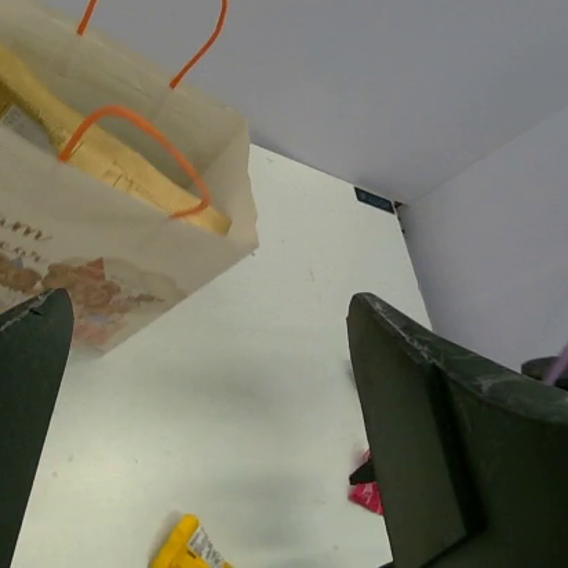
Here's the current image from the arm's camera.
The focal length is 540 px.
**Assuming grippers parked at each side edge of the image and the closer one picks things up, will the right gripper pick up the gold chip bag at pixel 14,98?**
no

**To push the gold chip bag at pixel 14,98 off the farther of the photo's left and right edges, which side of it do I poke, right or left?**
left

